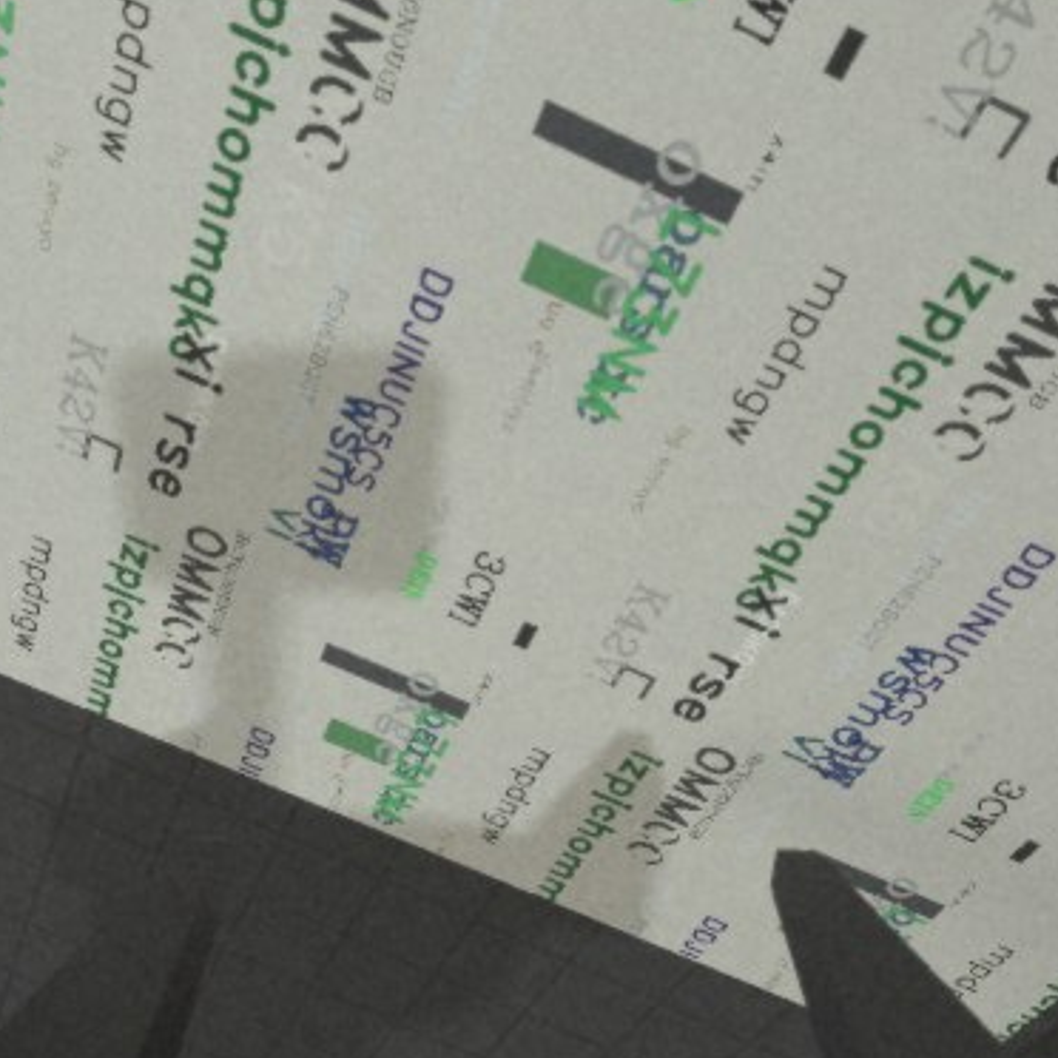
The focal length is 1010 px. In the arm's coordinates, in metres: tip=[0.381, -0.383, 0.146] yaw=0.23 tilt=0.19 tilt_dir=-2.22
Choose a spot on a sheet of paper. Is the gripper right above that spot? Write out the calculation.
Sheet of paper: pixel (632, 373)
Where the gripper would land: (553, 595)
Offset right in the picture ≈ 0.011 m
Offset up in the picture ≈ 0.047 m
Picture right, in the arm's axes = (cos(yaw), sin(yaw)) = (cos(0.23), sin(0.23)) = (0.974, 0.228)
Picture up, in the arm's axes = (-sin(yaw), cos(yaw)) = (-0.228, 0.974)
Move = offset right × picture right + offset up × picture up = 0.011 × (0.974, 0.228) + 0.047 × (-0.228, 0.974) = (0.000, 0.048) m
New position = tip + move = (0.381, -0.383) + (0.000, 0.048) = (0.381, -0.335) m
Distance to move = √(0.000² + 0.048²) = 0.048 m
Lined up (within 0.02 m)? 0.048 ≥ 0.02, so no
